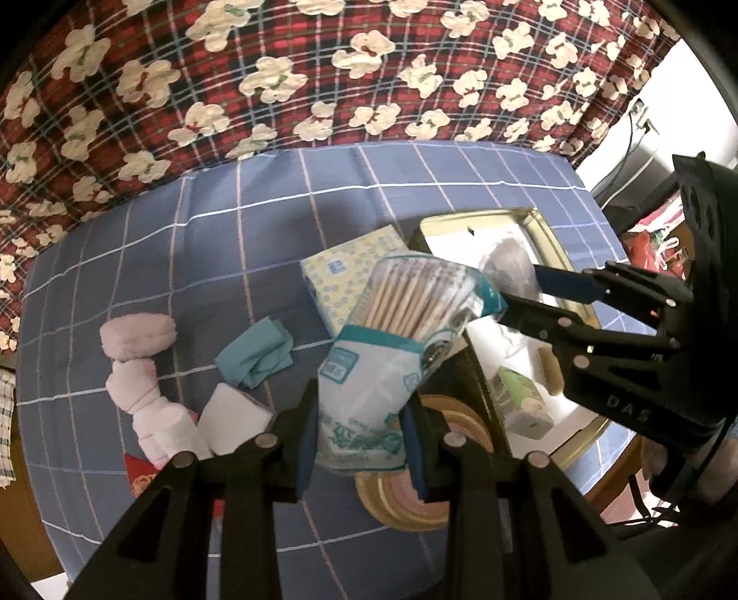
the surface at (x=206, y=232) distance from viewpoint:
28 cm.
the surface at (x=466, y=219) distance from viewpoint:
29 cm.
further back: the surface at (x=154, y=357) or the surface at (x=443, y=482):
The surface at (x=154, y=357).
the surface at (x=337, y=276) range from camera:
22 cm.
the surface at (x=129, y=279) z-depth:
25 cm.
